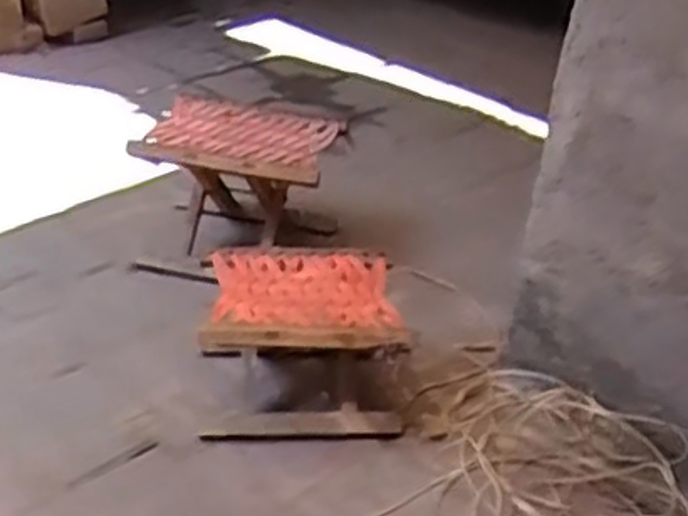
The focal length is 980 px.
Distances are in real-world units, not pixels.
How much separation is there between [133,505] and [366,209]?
0.931 m

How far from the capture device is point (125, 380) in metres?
1.501

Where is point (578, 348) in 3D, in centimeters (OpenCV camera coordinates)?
(34.5, 13.4, 145.8)

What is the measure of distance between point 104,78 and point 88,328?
4.080 feet

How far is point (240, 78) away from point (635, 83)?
1730 mm

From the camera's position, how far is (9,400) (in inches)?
52.64

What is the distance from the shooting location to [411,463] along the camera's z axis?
1.392 meters

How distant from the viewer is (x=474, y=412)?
4.868 feet

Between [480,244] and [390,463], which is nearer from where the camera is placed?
[390,463]

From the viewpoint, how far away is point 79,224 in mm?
1902

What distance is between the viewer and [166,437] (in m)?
1.406

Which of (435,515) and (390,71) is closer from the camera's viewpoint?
(435,515)

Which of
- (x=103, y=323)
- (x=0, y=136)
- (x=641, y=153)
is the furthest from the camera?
(x=0, y=136)

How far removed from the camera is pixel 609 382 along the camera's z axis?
1434 millimetres

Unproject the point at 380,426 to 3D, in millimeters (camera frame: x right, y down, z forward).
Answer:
(52, 240, 1406)

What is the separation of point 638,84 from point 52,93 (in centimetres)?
169.2

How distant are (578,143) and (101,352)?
79.0 cm

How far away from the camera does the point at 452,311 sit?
5.551 feet

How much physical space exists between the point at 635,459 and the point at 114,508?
2.426ft

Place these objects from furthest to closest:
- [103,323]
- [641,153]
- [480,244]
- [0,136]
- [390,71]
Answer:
[390,71]
[0,136]
[480,244]
[103,323]
[641,153]

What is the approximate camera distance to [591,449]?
145.9cm

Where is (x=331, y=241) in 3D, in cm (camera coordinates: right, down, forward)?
(-2.4, -3.2, 188.4)

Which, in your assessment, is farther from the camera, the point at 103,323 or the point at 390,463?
the point at 103,323
